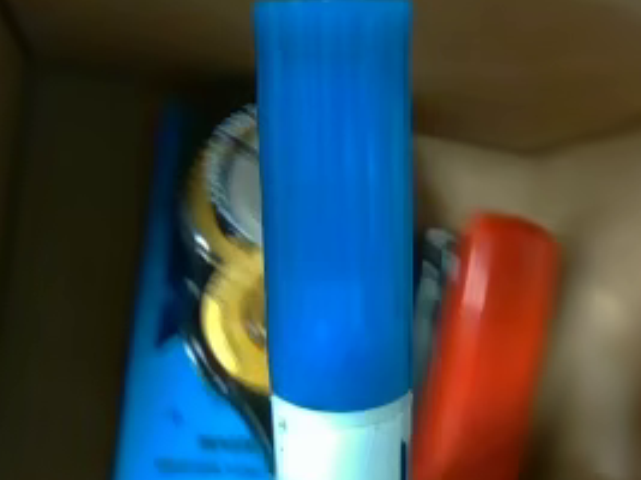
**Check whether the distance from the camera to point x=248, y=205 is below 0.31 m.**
yes

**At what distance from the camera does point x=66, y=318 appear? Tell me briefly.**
Depth: 0.180 m.

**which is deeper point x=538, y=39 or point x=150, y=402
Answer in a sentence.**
Point x=150, y=402 lies farther out.

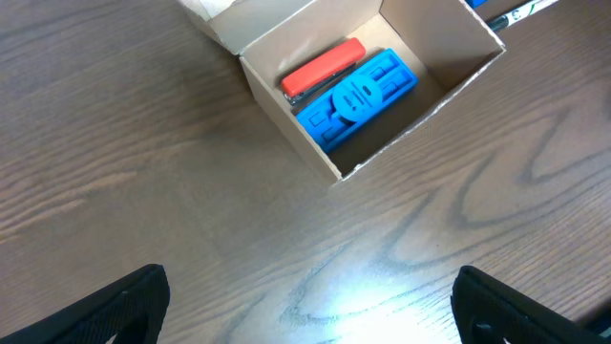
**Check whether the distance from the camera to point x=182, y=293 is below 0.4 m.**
yes

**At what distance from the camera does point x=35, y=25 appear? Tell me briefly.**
Depth: 0.364 m.

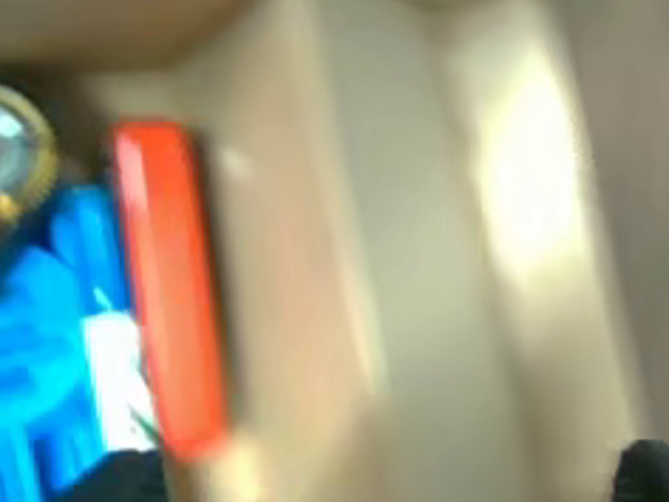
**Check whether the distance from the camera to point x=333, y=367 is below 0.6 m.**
yes

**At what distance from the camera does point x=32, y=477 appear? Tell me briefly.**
Depth: 0.272 m.

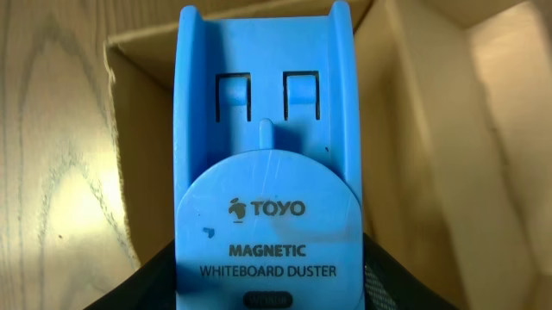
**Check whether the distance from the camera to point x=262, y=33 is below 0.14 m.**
yes

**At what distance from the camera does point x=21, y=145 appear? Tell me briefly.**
Depth: 0.229 m.

